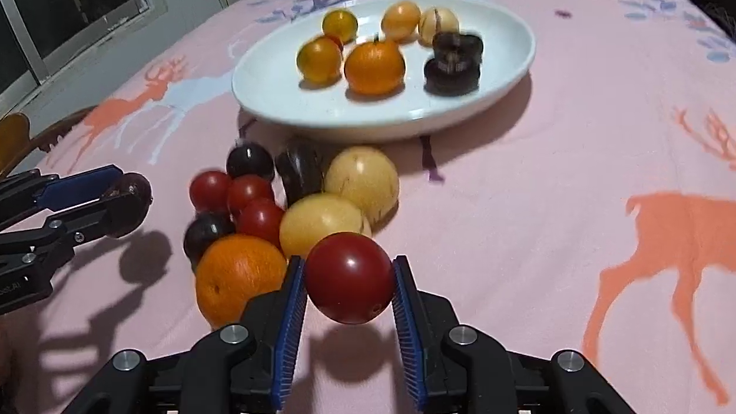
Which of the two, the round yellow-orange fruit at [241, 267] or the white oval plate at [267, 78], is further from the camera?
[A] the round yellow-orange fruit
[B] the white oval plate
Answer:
B
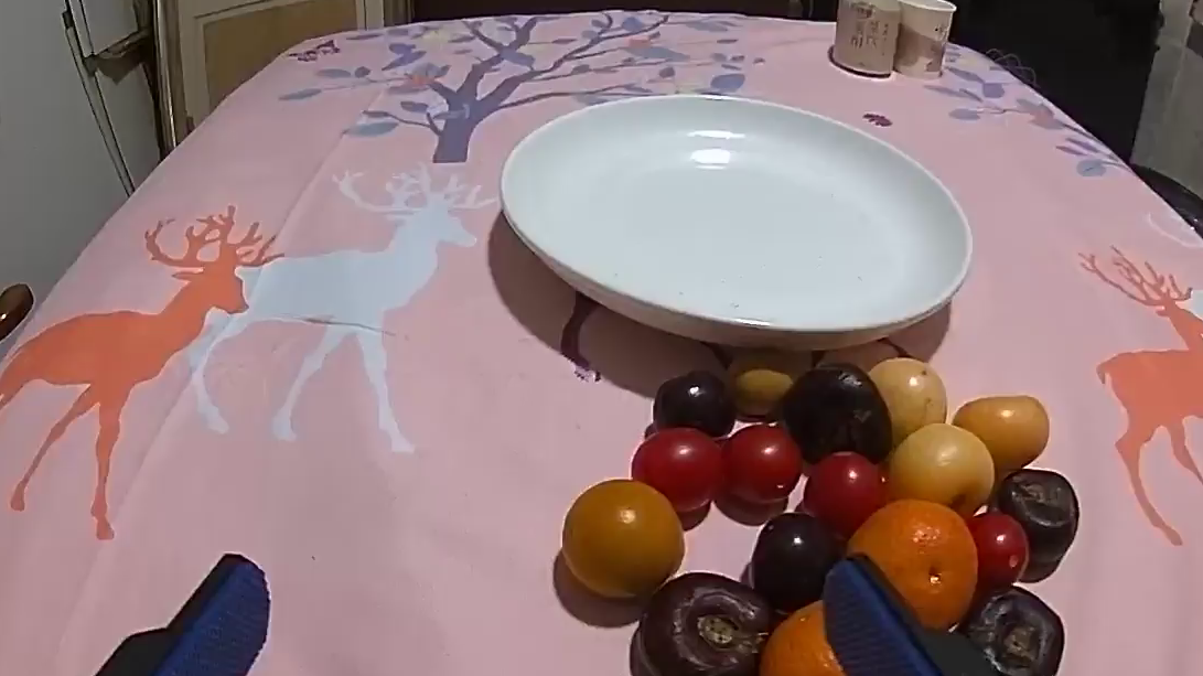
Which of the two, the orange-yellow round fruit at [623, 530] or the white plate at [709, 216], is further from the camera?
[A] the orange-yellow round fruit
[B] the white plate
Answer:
B
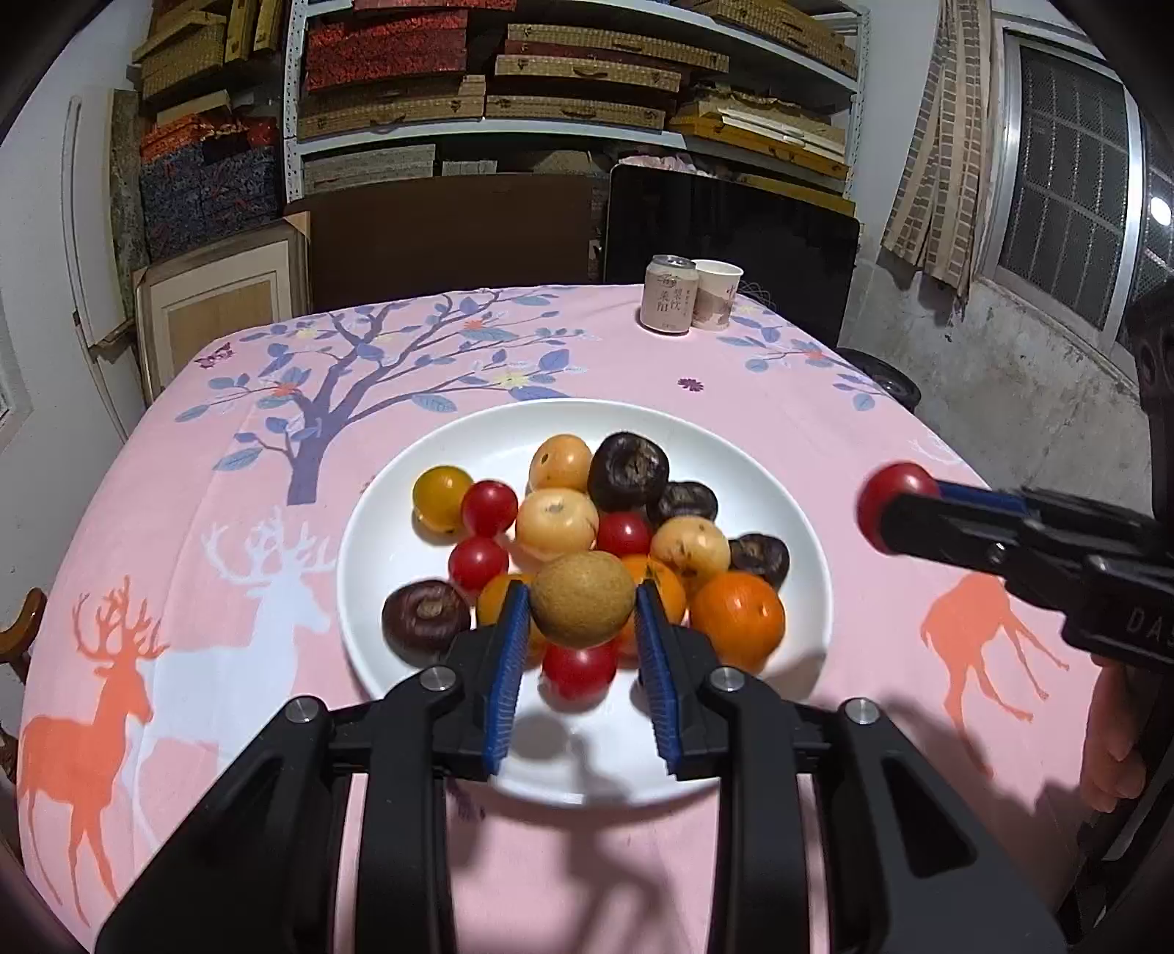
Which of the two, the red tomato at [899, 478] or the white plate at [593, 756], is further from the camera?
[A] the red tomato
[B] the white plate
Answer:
B
